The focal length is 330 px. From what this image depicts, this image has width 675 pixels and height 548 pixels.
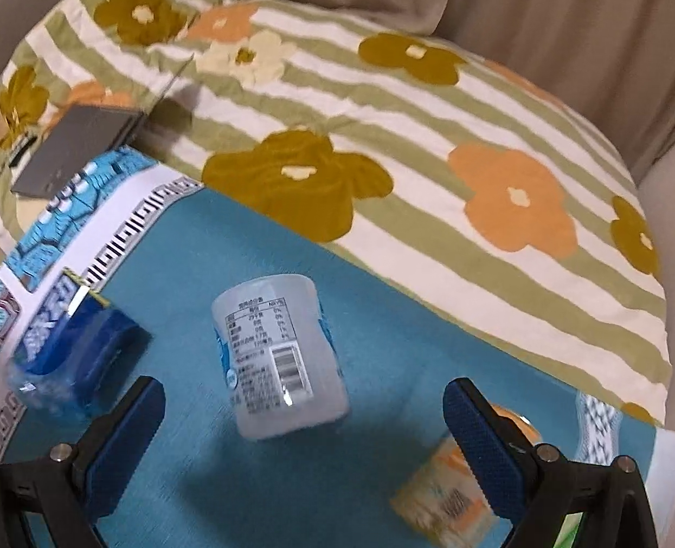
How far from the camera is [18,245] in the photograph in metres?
0.202

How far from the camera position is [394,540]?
0.504 feet

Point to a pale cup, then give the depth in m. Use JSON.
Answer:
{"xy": [281, 356], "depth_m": 0.128}

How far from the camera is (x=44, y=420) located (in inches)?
5.81

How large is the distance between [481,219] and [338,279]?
36.8cm

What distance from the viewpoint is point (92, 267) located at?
20.5 centimetres

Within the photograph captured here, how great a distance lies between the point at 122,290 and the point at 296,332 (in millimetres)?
154

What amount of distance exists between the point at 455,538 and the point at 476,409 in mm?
88

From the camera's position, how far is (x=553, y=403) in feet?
0.686

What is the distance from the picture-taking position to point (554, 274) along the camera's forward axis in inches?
18.47

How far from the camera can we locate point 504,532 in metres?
0.159

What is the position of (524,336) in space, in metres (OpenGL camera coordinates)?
(0.270, -0.086, -0.421)

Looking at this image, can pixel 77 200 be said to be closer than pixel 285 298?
No

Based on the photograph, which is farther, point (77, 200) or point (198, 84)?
point (198, 84)

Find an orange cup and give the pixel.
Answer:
(450, 502)

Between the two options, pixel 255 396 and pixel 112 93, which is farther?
pixel 112 93

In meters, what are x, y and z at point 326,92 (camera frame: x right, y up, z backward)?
(-0.015, 0.364, -0.606)

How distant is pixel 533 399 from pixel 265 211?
15.68 inches

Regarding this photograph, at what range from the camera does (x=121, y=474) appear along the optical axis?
6.4cm
